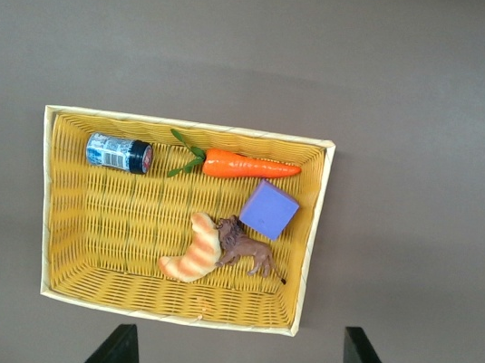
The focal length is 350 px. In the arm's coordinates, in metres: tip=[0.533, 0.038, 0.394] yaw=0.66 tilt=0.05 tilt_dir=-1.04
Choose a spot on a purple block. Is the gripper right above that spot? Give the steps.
Purple block: at (268, 210)
Going straight down, the gripper lands at: (259, 209)
Offset right in the picture ≈ 0.014 m
Offset up in the picture ≈ 0.000 m
Picture right, in the arm's axes = (cos(yaw), sin(yaw)) = (cos(0.66), sin(0.66)) = (0.790, 0.613)
Picture up, in the arm's axes = (-sin(yaw), cos(yaw)) = (-0.613, 0.790)
Move = offset right × picture right + offset up × picture up = 0.014 × (0.790, 0.613) + 0.000 × (-0.613, 0.790) = (0.011, 0.009) m
New position = tip + move = (0.533, 0.038) + (0.011, 0.009) = (0.544, 0.047) m
Distance to move = √(0.011² + 0.009²) = 0.014 m
Lined up (within 0.02 m)? 0.014 < 0.02, so yes
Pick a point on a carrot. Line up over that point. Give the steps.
Carrot: at (222, 164)
Going straight down, the gripper lands at: (259, 209)
Offset right in the picture ≈ -0.052 m
Offset up in the picture ≈ 0.063 m
Picture right, in the arm's axes = (cos(yaw), sin(yaw)) = (cos(0.66), sin(0.66)) = (0.790, 0.613)
Picture up, in the arm's axes = (-sin(yaw), cos(yaw)) = (-0.613, 0.790)
Move = offset right × picture right + offset up × picture up = -0.052 × (0.790, 0.613) + 0.063 × (-0.613, 0.790) = (-0.080, 0.018) m
New position = tip + move = (0.533, 0.038) + (-0.080, 0.018) = (0.453, 0.056) m
Distance to move = √((-0.080)² + 0.018²) = 0.082 m
Already lined up (within 0.02 m)? 0.082 ≥ 0.02, so no
